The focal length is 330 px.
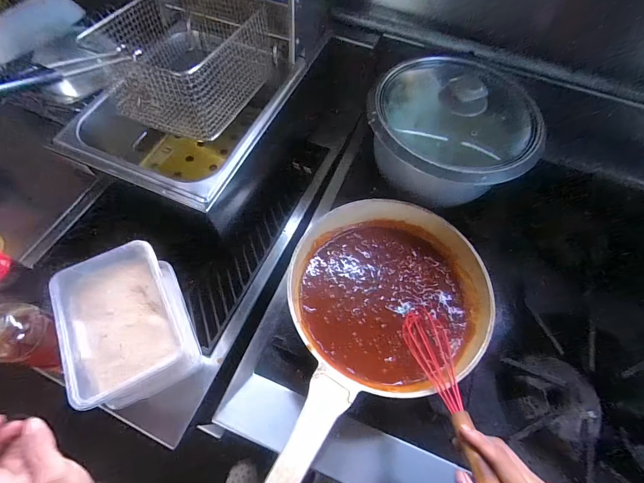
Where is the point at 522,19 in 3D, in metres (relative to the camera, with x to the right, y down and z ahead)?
(0.346, -0.383, 0.560)

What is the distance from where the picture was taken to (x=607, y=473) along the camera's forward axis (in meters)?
0.433

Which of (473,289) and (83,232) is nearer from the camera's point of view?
(473,289)

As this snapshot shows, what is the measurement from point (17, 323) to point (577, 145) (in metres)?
0.804

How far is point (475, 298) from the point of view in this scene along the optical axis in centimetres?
48.8

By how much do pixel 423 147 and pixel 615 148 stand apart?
0.250 meters

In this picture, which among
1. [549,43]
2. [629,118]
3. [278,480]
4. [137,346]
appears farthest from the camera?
[549,43]

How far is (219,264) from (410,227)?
33.2cm

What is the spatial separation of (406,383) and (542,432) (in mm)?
221

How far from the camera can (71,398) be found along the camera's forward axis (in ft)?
1.083

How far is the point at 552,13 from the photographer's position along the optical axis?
0.523 meters

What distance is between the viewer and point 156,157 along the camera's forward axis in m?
0.603

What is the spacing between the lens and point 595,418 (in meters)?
0.465

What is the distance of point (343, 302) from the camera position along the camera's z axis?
19.15 inches

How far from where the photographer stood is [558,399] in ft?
1.561

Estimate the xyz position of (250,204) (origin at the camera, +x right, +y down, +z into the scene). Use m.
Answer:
(-0.134, -0.069, 0.608)

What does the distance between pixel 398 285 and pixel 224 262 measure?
297mm

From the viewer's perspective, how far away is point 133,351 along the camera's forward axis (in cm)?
37.7

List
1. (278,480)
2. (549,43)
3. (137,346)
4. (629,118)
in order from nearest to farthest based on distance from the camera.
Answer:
1. (278,480)
2. (137,346)
3. (629,118)
4. (549,43)

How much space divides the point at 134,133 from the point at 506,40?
69.0 cm

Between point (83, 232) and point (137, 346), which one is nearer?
point (137, 346)

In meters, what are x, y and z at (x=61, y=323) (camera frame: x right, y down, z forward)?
(-0.301, 0.095, 0.376)

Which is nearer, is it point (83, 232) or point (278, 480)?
point (278, 480)
